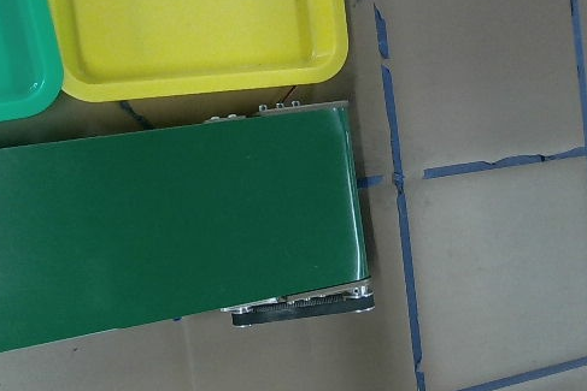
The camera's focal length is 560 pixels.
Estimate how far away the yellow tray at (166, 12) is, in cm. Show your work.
Real span ≈ 25.1 cm
Edge pixels: (53, 15), (344, 15)
Apparent span = 344 - 53 = 291 px
Distance from the camera = focal length · real span / apparent span = 560 · 25.1 / 291 = 48.3 cm
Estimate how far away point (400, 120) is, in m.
0.563
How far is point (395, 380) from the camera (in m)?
0.577
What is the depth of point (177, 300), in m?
0.442
